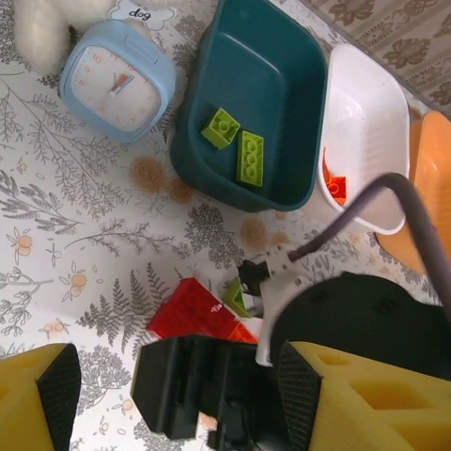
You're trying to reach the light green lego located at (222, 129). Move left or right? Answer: Right
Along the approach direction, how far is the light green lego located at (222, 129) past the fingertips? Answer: About 35.5cm
